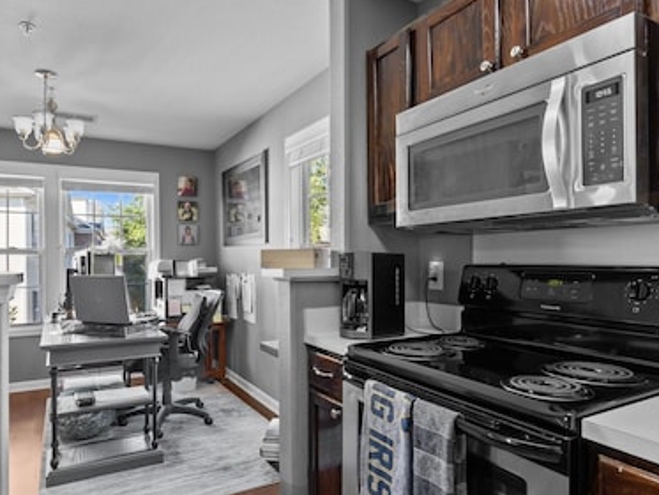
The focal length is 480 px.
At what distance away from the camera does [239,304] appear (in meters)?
4.58

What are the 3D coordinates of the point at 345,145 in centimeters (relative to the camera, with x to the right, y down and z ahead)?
(6, -47, 226)

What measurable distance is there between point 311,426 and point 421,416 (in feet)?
2.63

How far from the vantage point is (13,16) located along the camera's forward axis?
236cm

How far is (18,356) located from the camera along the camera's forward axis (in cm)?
429

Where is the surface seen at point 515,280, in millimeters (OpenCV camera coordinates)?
(705, 127, 1930)

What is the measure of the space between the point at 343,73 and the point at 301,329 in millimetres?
1208

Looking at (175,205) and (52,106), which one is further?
(175,205)

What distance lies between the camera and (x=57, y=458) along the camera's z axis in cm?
268

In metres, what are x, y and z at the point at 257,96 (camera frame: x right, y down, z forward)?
(-0.59, -1.19, 3.77)

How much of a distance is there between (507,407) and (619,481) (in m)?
0.24

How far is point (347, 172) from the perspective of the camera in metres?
2.26

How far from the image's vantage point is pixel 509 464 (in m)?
1.18

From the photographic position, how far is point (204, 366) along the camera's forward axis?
448 cm

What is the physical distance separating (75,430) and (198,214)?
109 inches

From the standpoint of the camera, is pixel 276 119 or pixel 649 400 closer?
pixel 649 400

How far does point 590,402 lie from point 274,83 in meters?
3.03

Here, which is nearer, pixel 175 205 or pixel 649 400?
pixel 649 400

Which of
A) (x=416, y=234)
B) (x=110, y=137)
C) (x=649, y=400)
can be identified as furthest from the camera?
(x=110, y=137)

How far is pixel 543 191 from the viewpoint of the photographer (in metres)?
1.45

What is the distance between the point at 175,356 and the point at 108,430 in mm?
686

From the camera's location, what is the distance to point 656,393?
1.25m

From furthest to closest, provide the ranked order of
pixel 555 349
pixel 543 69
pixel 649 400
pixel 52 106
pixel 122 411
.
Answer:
pixel 122 411 > pixel 52 106 > pixel 555 349 > pixel 543 69 > pixel 649 400
